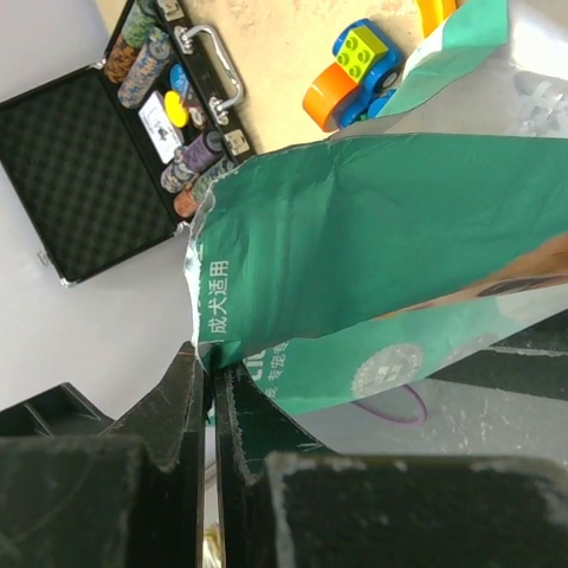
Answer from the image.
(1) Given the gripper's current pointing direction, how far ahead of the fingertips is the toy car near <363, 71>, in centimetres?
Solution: 35 cm along the approach axis.
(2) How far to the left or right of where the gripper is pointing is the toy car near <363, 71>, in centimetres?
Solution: Roughly 13 cm to the right.
